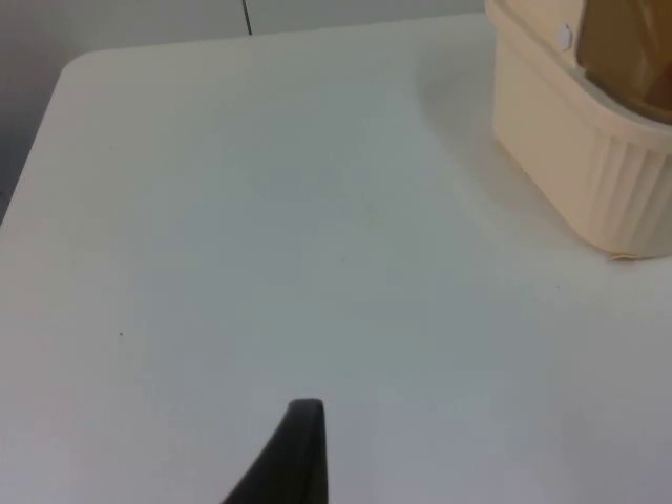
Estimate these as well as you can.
range to the surface at (530, 452): 38.9 centimetres.
line length the surface at (135, 186) to the surface at (516, 35): 34.7 centimetres.
the surface at (489, 245) depth: 50.7 centimetres.
the surface at (135, 186) rearward offset from the surface at (542, 443): 19.4 centimetres.
camera depth of the surface at (14, 358): 46.6 centimetres.
